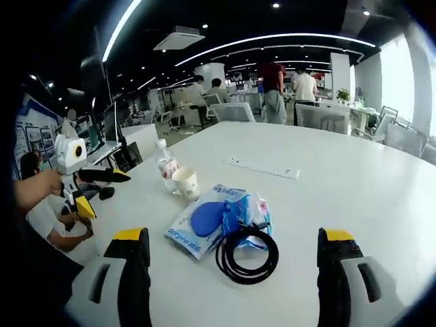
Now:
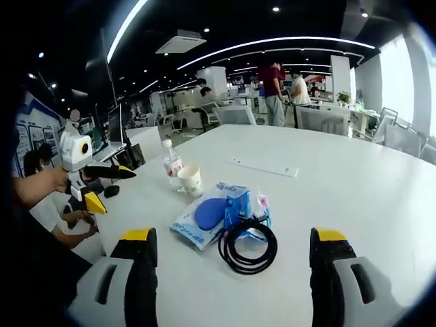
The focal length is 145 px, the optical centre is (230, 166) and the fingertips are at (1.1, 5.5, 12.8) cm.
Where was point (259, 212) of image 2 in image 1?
[259, 218]
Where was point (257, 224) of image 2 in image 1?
[257, 232]
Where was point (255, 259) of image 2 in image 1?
[254, 269]
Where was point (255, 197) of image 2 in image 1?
[255, 203]
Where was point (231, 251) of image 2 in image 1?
[229, 261]
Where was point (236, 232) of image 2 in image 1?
[234, 241]
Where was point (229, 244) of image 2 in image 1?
[228, 254]
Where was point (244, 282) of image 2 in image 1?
[244, 292]
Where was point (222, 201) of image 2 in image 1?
[220, 205]
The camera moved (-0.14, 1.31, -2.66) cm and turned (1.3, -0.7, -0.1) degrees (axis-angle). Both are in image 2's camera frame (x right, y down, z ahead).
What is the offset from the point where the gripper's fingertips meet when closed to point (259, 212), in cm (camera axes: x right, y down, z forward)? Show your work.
In image 1: (259, 218)
Lens distortion: too large to triangulate
Depth ~ 28.6 cm
Right of the camera ~ 6.0 cm
Down from the camera ~ 9.5 cm
Offset = (right, down, depth) - fingertips = (6.0, 9.5, 28.6) - (1.1, 5.5, 12.8) = (4.9, 4.0, 15.8) cm
Between the fingers? no
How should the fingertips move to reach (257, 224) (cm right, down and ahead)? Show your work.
In image 1: (257, 232)
Lens distortion: too large to triangulate
Depth ~ 27.3 cm
Right of the camera ~ 5.4 cm
Down from the camera ~ 11.7 cm
Offset = (right, down, depth) - fingertips = (5.4, 11.7, 27.3) - (1.1, 5.5, 12.8) = (4.3, 6.2, 14.5) cm
Between the fingers? no
